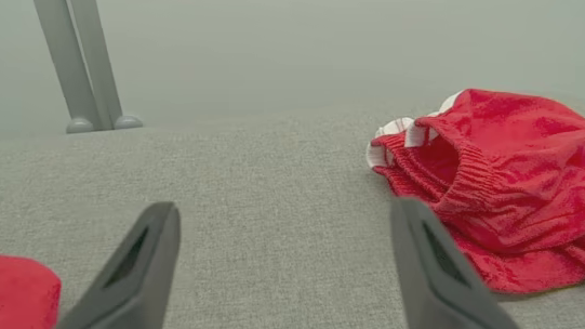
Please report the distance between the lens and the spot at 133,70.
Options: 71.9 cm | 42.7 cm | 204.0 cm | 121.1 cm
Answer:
71.9 cm
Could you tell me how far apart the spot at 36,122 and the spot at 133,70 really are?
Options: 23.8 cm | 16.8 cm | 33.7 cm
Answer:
16.8 cm
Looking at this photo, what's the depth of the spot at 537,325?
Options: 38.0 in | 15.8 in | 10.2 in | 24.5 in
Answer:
10.2 in
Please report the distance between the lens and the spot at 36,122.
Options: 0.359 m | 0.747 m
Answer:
0.747 m
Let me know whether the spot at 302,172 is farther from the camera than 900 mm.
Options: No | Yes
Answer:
No
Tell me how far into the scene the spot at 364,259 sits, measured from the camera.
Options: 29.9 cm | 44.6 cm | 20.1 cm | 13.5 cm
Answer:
29.9 cm
